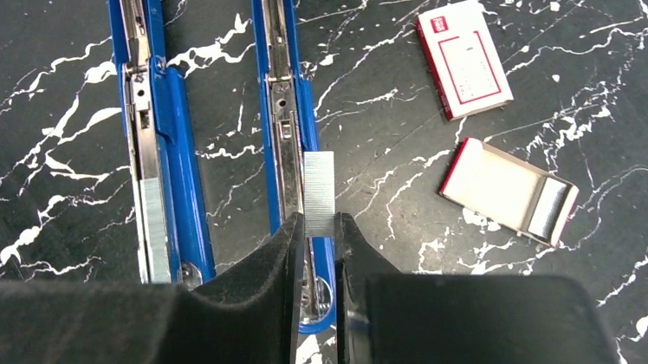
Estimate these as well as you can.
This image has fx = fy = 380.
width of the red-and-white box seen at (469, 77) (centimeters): 4.2
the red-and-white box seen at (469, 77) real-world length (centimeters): 7.0
